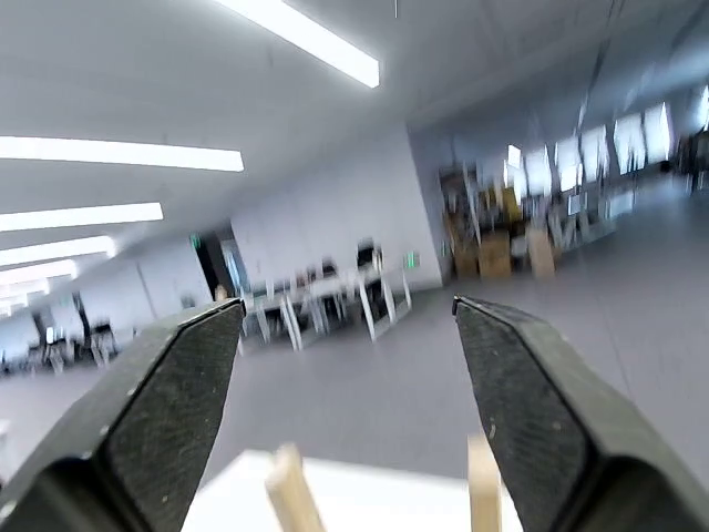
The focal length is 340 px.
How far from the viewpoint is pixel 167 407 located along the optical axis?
0.063 meters

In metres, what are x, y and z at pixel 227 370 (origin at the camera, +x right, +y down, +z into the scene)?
(-0.033, 0.023, 0.091)

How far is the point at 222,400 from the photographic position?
0.284 ft

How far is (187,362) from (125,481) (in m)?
0.022

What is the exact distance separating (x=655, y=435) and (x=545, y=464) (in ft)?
0.059

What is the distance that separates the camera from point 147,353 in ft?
0.211

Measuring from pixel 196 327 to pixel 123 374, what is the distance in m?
0.017

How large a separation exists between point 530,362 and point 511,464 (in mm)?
24

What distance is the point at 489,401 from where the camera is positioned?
3.14 inches

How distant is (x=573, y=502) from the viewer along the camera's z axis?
0.053m

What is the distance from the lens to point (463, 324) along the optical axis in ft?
0.315

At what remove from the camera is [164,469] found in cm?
6.2

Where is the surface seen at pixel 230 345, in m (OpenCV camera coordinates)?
(-0.033, 0.016, 0.093)

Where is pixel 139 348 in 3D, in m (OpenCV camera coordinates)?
(-0.041, 0.012, 0.065)

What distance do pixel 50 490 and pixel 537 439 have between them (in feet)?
0.256

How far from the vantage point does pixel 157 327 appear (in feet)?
0.236

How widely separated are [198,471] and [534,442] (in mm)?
69

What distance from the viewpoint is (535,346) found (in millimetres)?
64
